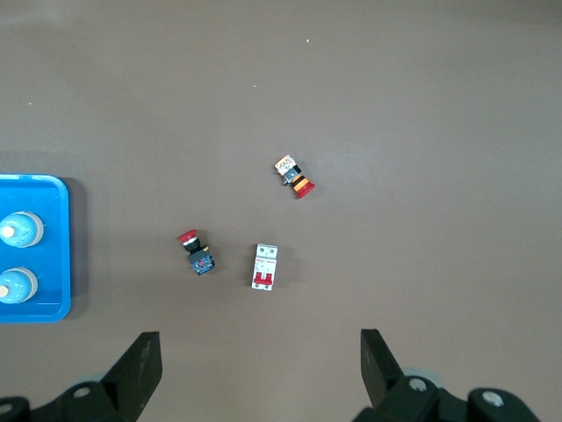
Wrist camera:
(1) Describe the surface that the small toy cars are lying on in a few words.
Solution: A plain, smooth grey surface
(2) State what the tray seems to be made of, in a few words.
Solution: Blue plastic
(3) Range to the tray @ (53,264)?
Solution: The tray @ (53,264) has a depth from the camera of 62.1 cm.
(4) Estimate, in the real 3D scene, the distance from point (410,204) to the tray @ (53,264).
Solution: The vector from point (410,204) to the tray @ (53,264) has a length of 67.5 cm.
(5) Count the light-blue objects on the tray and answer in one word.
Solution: Two
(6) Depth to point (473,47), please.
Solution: Point (473,47) sits 62.9 cm from the camera.
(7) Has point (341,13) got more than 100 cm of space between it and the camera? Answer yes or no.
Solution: No.
